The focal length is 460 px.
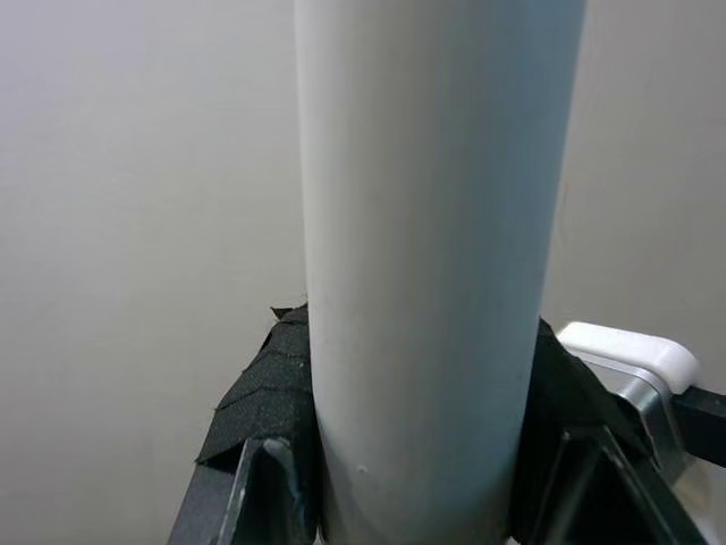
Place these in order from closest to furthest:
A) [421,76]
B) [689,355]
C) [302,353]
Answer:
[421,76]
[302,353]
[689,355]

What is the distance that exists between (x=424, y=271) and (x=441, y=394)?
0.015 metres

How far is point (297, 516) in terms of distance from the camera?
6.3 cm

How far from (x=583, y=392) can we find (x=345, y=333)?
0.116 feet

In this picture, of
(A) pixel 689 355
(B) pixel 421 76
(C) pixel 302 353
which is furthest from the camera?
(A) pixel 689 355

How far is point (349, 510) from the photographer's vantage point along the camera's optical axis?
6.7 cm

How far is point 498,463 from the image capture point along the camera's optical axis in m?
0.063

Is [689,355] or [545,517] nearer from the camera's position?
[545,517]

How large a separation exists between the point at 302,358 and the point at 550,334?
42mm

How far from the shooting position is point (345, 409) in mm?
61

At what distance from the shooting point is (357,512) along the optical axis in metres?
0.066

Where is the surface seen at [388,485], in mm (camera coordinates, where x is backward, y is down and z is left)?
(-61, 29, -3)

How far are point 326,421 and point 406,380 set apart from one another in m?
0.015

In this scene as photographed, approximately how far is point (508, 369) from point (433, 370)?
1.1 cm

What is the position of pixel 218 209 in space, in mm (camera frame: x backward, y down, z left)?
(-494, -66, 155)

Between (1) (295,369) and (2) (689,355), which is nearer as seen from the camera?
(1) (295,369)

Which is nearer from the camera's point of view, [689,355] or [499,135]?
[499,135]

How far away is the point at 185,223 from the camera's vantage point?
0.491m

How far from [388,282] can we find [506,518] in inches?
1.73

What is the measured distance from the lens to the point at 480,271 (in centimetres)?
5.5

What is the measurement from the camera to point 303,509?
0.211 feet

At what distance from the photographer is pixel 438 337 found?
5.5cm

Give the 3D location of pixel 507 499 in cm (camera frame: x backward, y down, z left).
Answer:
(-6.9, 3.4, -2.2)
